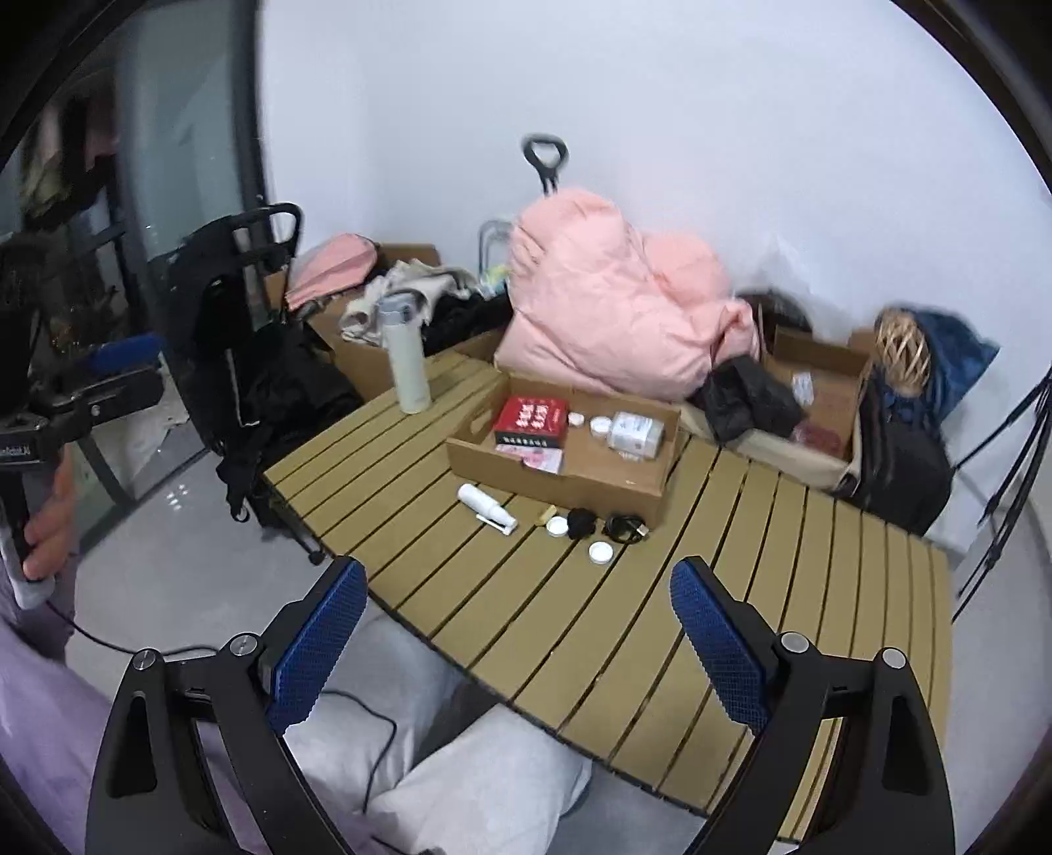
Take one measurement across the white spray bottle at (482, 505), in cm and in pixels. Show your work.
True size: about 9.8 cm
Opposite edges: (459, 486), (513, 531)
Size in the image = sqrt((513 - 459)^2 + (531 - 486)^2) = 70 px
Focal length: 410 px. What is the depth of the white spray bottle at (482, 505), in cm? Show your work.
Distance from the camera = focal length * true size / size in the image = 410 * 9.8 / 70 = 57.4 cm
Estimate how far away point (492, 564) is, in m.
0.490
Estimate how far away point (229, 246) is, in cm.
68.8
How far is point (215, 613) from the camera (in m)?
0.873
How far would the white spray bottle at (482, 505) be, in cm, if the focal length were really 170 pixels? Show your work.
Distance from the camera = focal length * true size / size in the image = 170 * 9.8 / 70 = 23.8 cm
